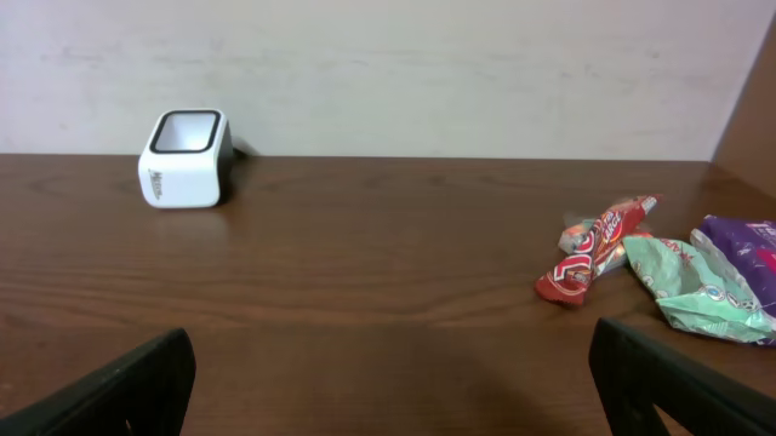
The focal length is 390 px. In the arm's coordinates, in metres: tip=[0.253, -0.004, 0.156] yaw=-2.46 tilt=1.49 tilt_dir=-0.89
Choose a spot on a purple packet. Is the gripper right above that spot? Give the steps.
Purple packet: pixel (742, 237)
Where the gripper would land: below the image
Offset right in the image ~ 0.325 m
Offset up in the image ~ 0.237 m
Image right, in the arm's axes = (cos(yaw), sin(yaw)) = (cos(-2.46), sin(-2.46)) = (-0.777, -0.630)
Image up, in the arm's axes = (-sin(yaw), cos(yaw)) = (0.630, -0.777)
Move = offset right * image right + offset up * image up = 0.325 * (-0.777, -0.630) + 0.237 * (0.630, -0.777) = (-0.103, -0.389) m
Goal = tip + move = (0.253, -0.004) + (-0.103, -0.389) = (0.150, -0.393) m
Length of the move = sqrt((-0.103)**2 + (-0.389)**2) = 0.402 m
Lined up (within 0.02 m)? 0.402 >= 0.02, so no
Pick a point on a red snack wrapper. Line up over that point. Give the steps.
Red snack wrapper: pixel (561, 286)
Where the gripper would land: below the image
Offset right in the image ~ 0.151 m
Offset up in the image ~ 0.199 m
Image right, in the arm's axes = (cos(yaw), sin(yaw)) = (cos(-2.46), sin(-2.46)) = (-0.777, -0.630)
Image up, in the arm's axes = (-sin(yaw), cos(yaw)) = (0.630, -0.777)
Move = offset right * image right + offset up * image up = 0.151 * (-0.777, -0.630) + 0.199 * (0.630, -0.777) = (0.008, -0.250) m
Goal = tip + move = (0.253, -0.004) + (0.008, -0.250) = (0.261, -0.254) m
Length of the move = sqrt(0.008**2 + (-0.250)**2) = 0.250 m
Lined up before moving (within 0.02 m)? 0.250 >= 0.02, so no
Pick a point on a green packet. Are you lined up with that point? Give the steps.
Green packet: pixel (709, 308)
Where the gripper would land: below the image
Offset right in the image ~ 0.249 m
Offset up in the image ~ 0.162 m
Image right, in the arm's axes = (cos(yaw), sin(yaw)) = (cos(-2.46), sin(-2.46)) = (-0.777, -0.630)
Image up, in the arm's axes = (-sin(yaw), cos(yaw)) = (0.630, -0.777)
Move = offset right * image right + offset up * image up = 0.249 * (-0.777, -0.630) + 0.162 * (0.630, -0.777) = (-0.091, -0.283) m
Goal = tip + move = (0.253, -0.004) + (-0.091, -0.283) = (0.162, -0.287) m
Length of the move = sqrt((-0.091)**2 + (-0.283)**2) = 0.297 m
Lined up (within 0.02 m)? 0.297 >= 0.02, so no
